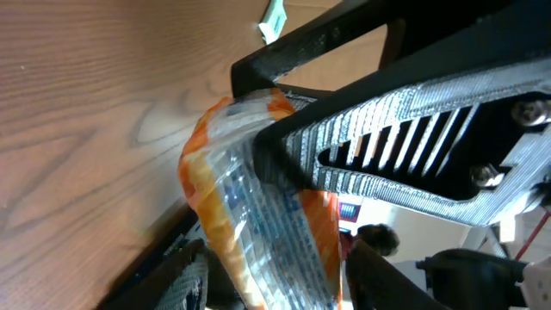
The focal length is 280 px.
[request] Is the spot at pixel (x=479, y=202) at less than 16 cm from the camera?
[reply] yes
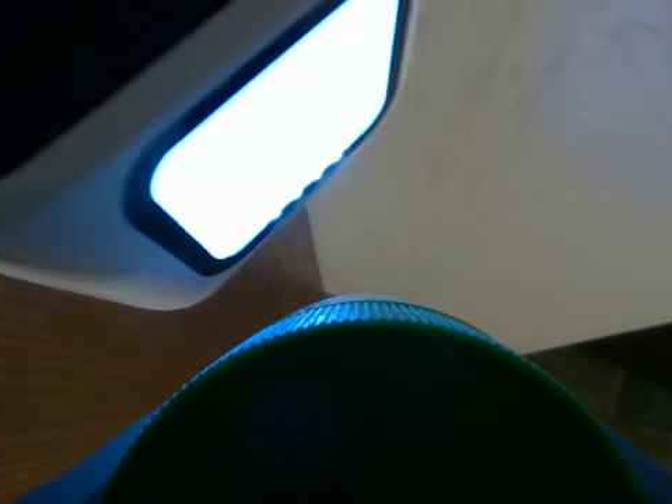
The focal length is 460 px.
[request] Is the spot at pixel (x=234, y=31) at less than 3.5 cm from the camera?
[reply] no
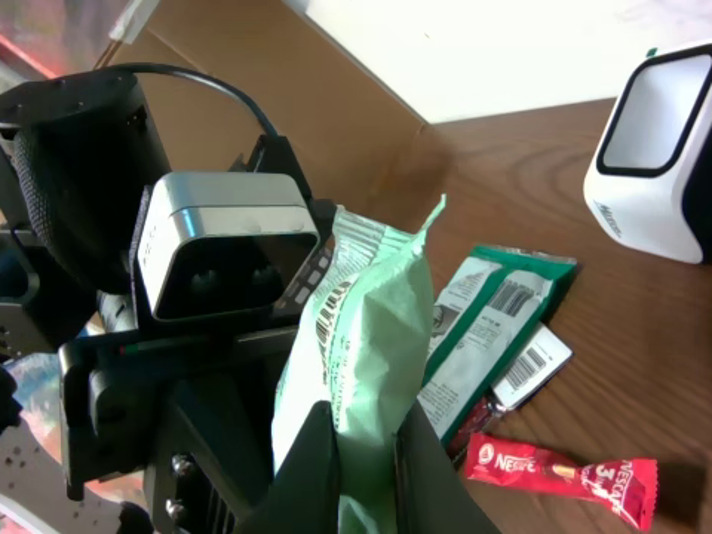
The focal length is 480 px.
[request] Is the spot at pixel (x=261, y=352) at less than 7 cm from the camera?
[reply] no
